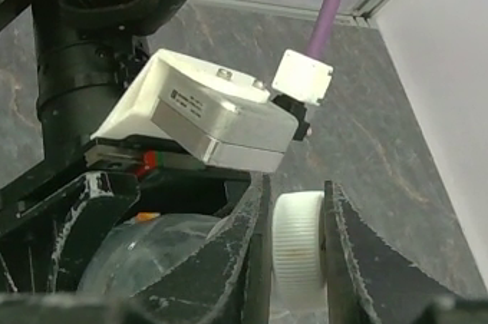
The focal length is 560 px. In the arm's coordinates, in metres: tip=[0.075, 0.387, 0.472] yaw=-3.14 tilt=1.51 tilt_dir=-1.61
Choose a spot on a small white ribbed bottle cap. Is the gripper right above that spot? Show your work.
Small white ribbed bottle cap: pixel (296, 251)
Going straight down, the gripper lands at: (297, 191)
Gap right in the image ~ 0.000 m
Gap up in the image ~ -0.017 m
Image right, in the arm's axes = (cos(yaw), sin(yaw)) = (cos(-3.14), sin(-3.14)) = (-1.000, -0.002)
Image up, in the arm's axes = (-sin(yaw), cos(yaw)) = (0.002, -1.000)
Move = gap right * image right + gap up * image up = 0.000 * (-1.000, -0.002) + (-0.017) * (0.002, -1.000) = (0.000, 0.017) m
Target = tip + move = (0.075, 0.387) + (0.000, 0.017) = (0.075, 0.404) m
Length of the move = sqrt(0.000**2 + 0.017**2) = 0.017 m
Lined up (within 0.02 m)? 0.017 < 0.02, so yes
